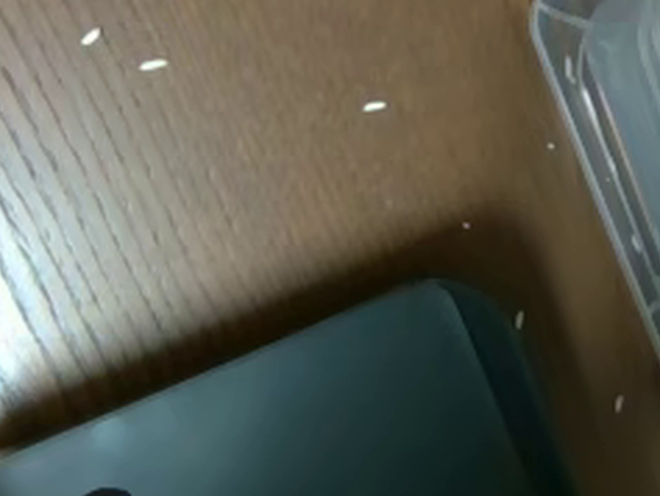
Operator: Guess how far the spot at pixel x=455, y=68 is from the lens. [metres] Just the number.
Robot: 0.291
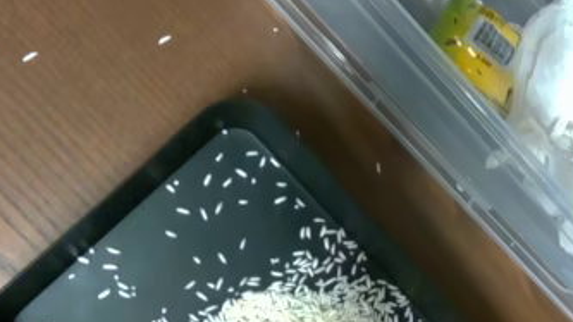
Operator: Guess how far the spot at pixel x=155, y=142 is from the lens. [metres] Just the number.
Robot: 0.308
